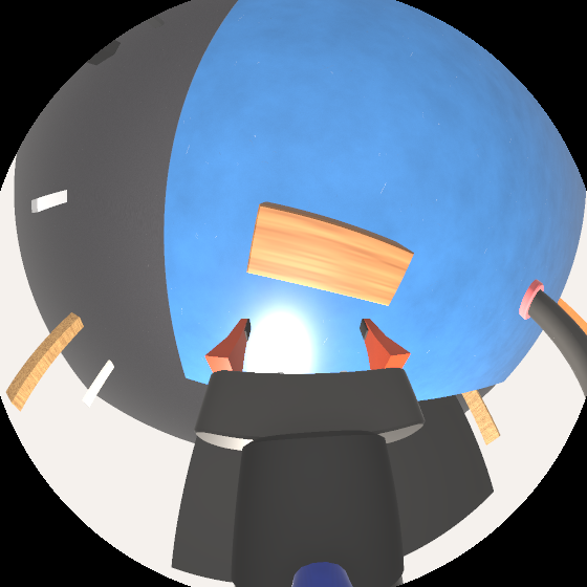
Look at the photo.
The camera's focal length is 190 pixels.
I want to know how far the block seen at column 326, row 254 is from the camera.
Answer:
130 mm.
Point column 330, row 128 is how far from the camera?
Answer:
111 mm.
Which has more distance from the camera: point column 272, row 296 or point column 227, row 121?
Answer:
Point column 272, row 296.
Does the camera see point column 242, row 198 at a greater distance than point column 438, row 400?
Answer:
Nope.
Point column 167, row 392 — depth?
Answer:
1652 mm.
In this picture, how far from the camera is point column 414, row 111?
Answer:
92 mm.
